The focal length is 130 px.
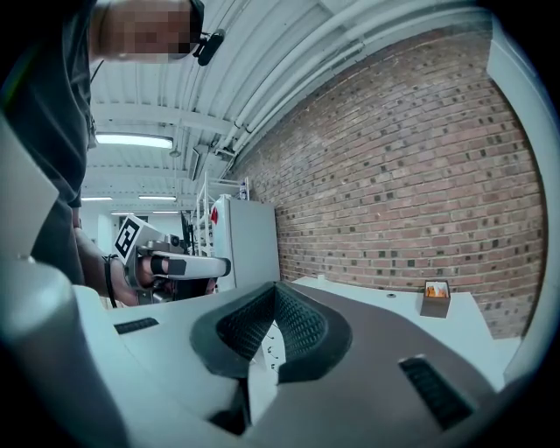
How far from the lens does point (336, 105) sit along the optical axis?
0.870m

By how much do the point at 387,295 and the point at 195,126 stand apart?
2639mm

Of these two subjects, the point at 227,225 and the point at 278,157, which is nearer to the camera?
the point at 227,225

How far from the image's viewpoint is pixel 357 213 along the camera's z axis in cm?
82.8

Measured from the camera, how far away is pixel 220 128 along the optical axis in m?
1.606

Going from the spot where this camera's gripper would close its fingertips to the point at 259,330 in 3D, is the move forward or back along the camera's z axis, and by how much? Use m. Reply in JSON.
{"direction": "back", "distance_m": 0.025}

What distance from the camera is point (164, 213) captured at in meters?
3.807

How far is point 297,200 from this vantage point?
1.255 m

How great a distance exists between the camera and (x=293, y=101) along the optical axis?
1191 mm

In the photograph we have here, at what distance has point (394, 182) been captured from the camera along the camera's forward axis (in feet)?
2.077

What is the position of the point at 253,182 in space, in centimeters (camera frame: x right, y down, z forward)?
(-37.3, -55.7, 193.6)

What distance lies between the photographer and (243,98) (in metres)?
1.365

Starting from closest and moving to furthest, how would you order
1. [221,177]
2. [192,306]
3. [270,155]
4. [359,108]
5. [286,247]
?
[192,306]
[359,108]
[286,247]
[270,155]
[221,177]

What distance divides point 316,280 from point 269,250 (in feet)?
1.741

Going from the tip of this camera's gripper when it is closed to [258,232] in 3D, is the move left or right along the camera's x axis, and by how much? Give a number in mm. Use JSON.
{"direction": "left", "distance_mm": 179}

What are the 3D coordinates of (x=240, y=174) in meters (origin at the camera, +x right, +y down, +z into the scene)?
(-0.699, -0.826, 2.320)

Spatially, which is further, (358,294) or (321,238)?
(321,238)

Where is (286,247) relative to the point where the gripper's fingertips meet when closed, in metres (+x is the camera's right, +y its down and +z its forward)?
(0.098, 0.247, 1.278)

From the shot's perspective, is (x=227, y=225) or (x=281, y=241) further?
(x=281, y=241)

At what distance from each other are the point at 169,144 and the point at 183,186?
8.934 ft

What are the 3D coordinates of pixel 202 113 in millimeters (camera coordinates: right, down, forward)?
(-1097, -1542, 1452)

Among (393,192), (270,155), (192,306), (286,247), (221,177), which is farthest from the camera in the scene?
(221,177)

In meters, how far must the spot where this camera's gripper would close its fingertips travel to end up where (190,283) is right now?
0.137

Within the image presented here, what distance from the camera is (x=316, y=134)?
1059 millimetres

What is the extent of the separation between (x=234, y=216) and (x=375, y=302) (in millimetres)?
1179

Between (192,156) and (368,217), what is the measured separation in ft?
9.167

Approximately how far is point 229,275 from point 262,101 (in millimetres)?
2003
